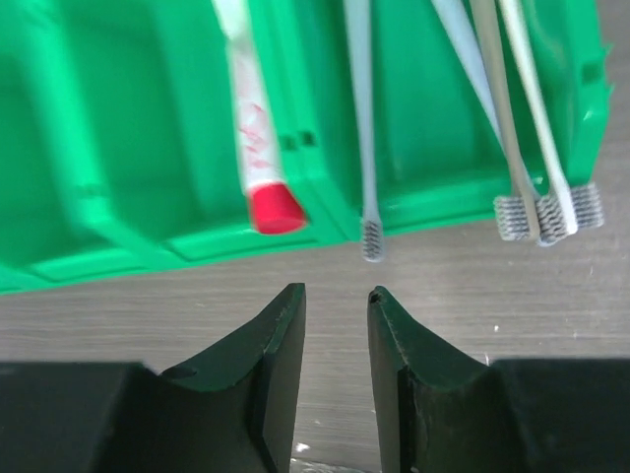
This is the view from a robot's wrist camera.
Could you estimate how far the surface at <301, 322> is from the camera?
5 in
Of the red-capped tube at <250, 128> and the surface at <142, 38>, which one is farther from the camera?
the surface at <142, 38>
Depth reading at the surface at <158, 264>?
11 in
Which is the far one, the surface at <521, 215> or the green bin at <78, 149>?
the green bin at <78, 149>
distance from camera to the surface at <175, 273>?
13 in
Give the depth of the surface at <211, 366> relative to the camera.
3 in
Does the surface at <365, 200> sit beyond the 20 in mark from the camera?
no
Length of the straight line joining the red-capped tube at <250, 128> and the green bin at <78, 149>?
4 in
